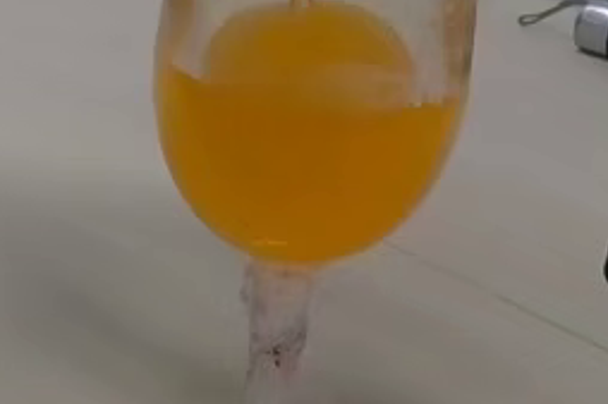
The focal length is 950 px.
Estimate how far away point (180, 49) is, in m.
0.197
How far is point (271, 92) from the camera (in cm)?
18.4
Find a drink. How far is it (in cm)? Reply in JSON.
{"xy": [302, 149], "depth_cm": 18.7}
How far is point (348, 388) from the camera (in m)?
0.311
